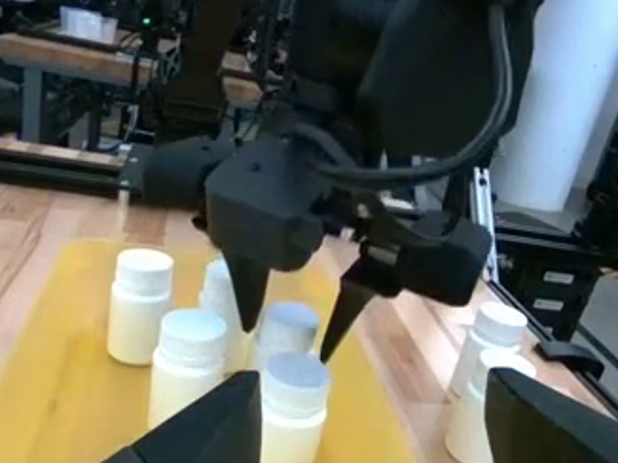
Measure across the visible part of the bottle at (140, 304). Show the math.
Physical size ≈ 7.7 cm
Edge pixels: (136, 365), (144, 249)
Size in the image = sqrt((144 - 136)^2 + (365 - 249)^2) = 116 px
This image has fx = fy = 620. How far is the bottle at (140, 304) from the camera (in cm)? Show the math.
Distance = focal length * physical size / size in the image = 620 * 7.7 / 116 = 41.2 cm
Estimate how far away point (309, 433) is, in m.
0.313
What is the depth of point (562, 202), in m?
4.000
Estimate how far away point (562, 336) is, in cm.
89.7
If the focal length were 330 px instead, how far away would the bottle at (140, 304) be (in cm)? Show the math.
Distance = focal length * physical size / size in the image = 330 * 7.7 / 116 = 21.9 cm
